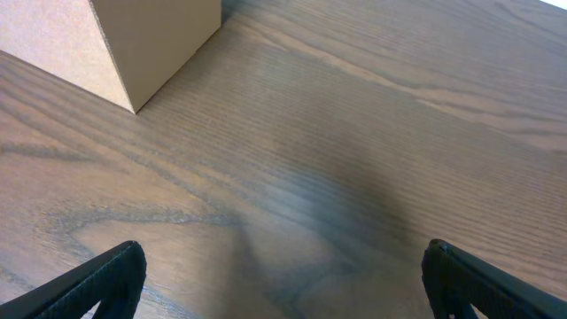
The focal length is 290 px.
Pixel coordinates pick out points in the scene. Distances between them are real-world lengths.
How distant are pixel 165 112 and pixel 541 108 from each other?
0.39m

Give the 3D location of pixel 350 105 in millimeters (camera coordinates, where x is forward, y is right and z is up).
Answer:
(268, 65, 49)

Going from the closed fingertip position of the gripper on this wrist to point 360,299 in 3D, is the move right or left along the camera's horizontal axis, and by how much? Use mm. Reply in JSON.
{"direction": "right", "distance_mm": 51}

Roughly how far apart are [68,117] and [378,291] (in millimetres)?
253

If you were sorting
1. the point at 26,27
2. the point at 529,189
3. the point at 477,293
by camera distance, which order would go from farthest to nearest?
the point at 529,189 > the point at 26,27 > the point at 477,293

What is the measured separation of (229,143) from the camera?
0.738ft

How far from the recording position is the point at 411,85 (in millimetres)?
299

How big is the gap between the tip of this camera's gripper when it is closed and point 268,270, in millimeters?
95

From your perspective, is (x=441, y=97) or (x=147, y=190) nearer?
(x=147, y=190)

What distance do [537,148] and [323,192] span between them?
235 millimetres

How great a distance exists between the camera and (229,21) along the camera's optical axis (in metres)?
0.30

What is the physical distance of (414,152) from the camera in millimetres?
253

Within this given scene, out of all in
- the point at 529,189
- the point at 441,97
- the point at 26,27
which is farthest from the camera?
the point at 441,97

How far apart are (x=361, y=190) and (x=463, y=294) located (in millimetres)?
154

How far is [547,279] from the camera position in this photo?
21.3cm

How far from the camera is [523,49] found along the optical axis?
376 mm

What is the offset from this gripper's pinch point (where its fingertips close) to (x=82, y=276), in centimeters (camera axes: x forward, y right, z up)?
(-2.3, -5.0, 0.5)

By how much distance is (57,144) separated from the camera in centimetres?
20.0

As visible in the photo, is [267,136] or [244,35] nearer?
[267,136]

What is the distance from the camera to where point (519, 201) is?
9.67 inches

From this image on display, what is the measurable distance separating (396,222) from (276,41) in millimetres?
210

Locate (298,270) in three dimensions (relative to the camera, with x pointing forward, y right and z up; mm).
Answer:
(185, 11, -73)

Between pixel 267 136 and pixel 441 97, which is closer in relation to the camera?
pixel 267 136

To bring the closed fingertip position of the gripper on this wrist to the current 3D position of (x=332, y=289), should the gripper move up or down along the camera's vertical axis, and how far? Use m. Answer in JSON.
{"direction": "down", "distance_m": 0.049}

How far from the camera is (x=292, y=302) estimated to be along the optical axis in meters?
0.17

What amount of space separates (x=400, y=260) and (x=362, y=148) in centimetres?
9.3

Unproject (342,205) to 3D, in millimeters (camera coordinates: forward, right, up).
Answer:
(215, 46, -35)
